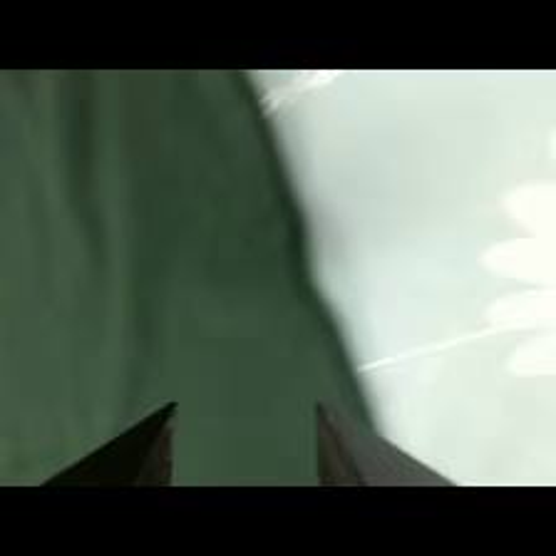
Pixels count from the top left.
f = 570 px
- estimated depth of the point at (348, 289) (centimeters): 25
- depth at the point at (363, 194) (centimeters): 23
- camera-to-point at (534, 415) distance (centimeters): 23
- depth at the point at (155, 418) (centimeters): 18
